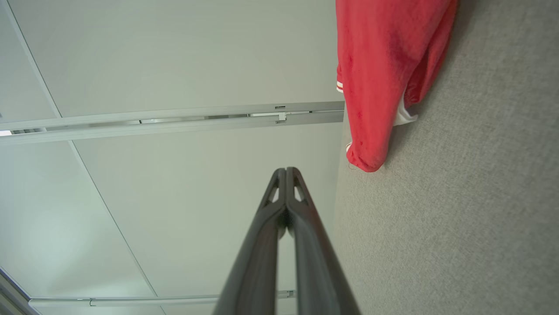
> What's the distance from my viewpoint to the surface at <319, 262>?
Looking through the camera, the surface at <319, 262> is about 5.9 centimeters away.
> Calculate the distance from the surface at <319, 262> to the surface at <312, 246>.
The surface at <319, 262> and the surface at <312, 246> are 0.6 centimeters apart.
> How far does the camera sit from the surface at <312, 246>?
The surface at <312, 246> sits 6.4 centimeters from the camera.
